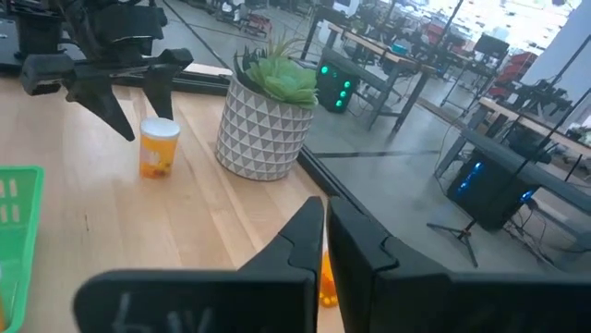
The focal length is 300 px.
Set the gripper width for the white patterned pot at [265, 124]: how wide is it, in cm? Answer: Approximately 12.1 centimeters.
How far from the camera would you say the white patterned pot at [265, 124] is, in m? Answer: 0.400 meters.
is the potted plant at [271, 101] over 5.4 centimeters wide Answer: yes
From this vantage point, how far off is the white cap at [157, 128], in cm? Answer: Looks like 35.7 centimeters.
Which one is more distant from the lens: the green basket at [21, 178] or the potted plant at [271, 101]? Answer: the potted plant
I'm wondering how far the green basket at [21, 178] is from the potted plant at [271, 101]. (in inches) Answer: Roughly 10.2 inches.
